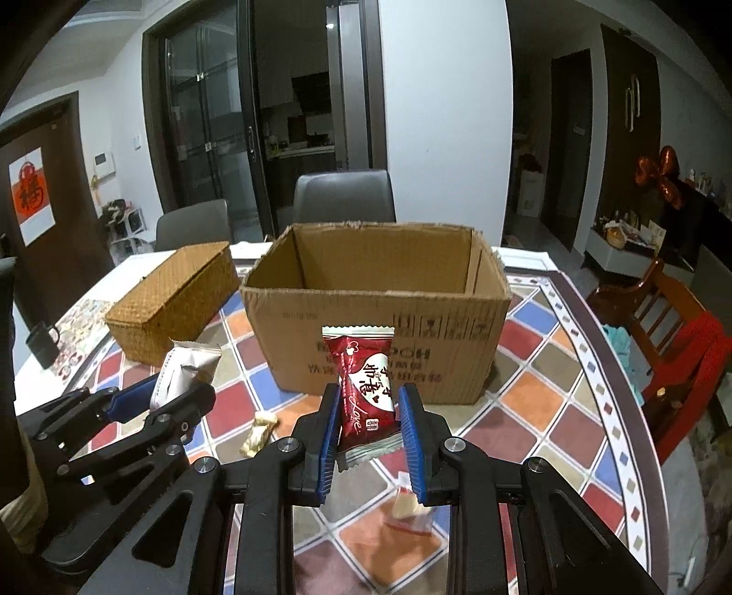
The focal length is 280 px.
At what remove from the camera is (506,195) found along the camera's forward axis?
3.902 ft

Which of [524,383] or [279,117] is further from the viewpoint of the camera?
[279,117]

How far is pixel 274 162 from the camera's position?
306.4cm

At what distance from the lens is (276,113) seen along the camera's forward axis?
287.8cm

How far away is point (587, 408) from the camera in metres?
0.263

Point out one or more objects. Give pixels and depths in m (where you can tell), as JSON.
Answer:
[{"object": "red snack packet", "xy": [366, 385], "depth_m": 0.113}, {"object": "box", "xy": [434, 351], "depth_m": 0.240}, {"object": "black mug", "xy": [44, 343]}]

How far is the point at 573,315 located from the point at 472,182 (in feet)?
3.344

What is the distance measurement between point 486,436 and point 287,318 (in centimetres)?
23.2

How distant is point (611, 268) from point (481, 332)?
224.7 cm

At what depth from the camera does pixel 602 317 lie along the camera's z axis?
565 mm

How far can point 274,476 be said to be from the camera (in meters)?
0.063

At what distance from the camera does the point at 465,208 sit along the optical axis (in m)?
1.281

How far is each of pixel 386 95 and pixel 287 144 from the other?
2.848 metres

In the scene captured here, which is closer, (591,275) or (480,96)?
(480,96)

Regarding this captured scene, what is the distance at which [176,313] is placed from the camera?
1.186ft

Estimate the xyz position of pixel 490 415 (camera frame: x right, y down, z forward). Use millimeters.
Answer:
(134, 112, 282)

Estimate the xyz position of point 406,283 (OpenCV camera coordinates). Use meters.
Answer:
(0.047, -0.042, 0.370)

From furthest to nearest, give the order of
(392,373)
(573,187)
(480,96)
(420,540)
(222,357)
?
(573,187)
(480,96)
(222,357)
(392,373)
(420,540)
